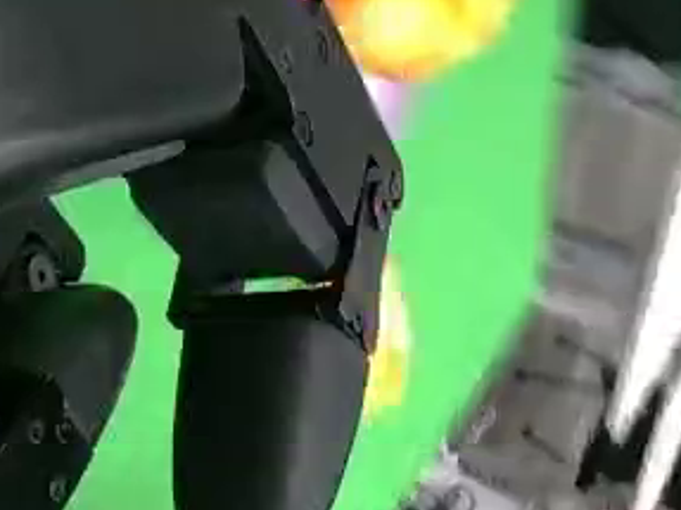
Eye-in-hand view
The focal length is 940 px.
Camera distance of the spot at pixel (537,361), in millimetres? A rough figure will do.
2490

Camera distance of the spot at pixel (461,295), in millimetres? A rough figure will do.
813

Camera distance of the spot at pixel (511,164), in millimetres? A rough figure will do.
817

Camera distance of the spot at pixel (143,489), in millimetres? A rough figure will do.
464

